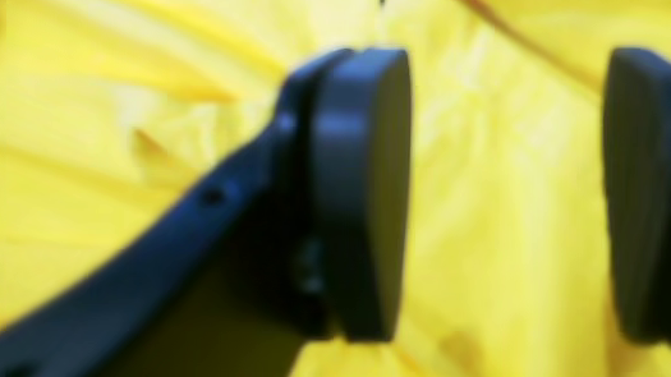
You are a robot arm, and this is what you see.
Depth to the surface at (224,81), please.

22.1 centimeters

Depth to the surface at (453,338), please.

16.8 centimeters

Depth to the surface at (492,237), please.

16.6 centimeters

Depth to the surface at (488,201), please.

16.7 centimeters

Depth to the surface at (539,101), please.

16.5 centimeters

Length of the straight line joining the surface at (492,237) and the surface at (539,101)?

3.5 centimeters

